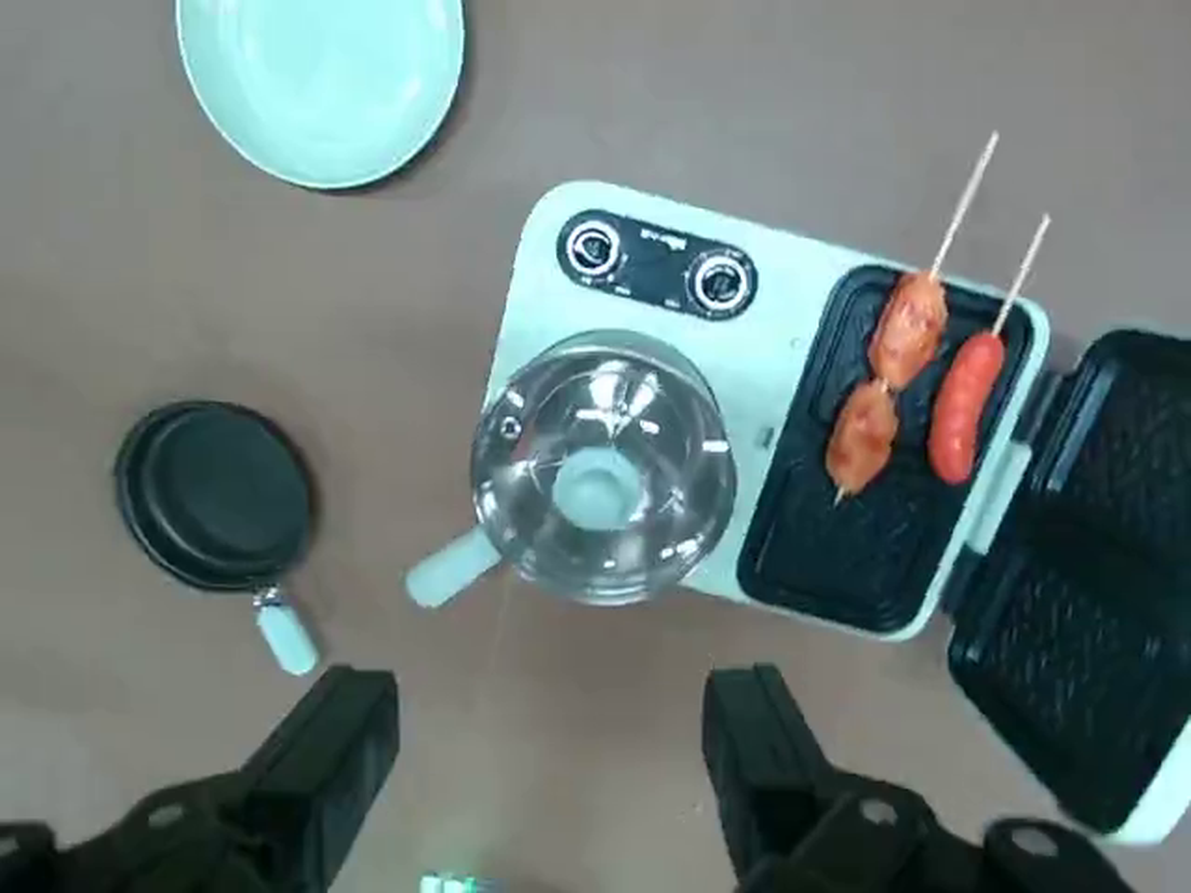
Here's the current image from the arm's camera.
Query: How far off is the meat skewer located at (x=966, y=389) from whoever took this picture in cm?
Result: Approximately 46.4 cm.
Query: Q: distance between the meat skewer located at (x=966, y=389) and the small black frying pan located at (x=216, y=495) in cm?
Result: Straight line: 58.5 cm.
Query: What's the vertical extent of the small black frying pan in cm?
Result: It stands 2.7 cm high.
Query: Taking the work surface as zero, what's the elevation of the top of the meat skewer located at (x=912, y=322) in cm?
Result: Its top is 7.8 cm up.
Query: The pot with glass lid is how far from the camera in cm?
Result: Looks like 39.7 cm.
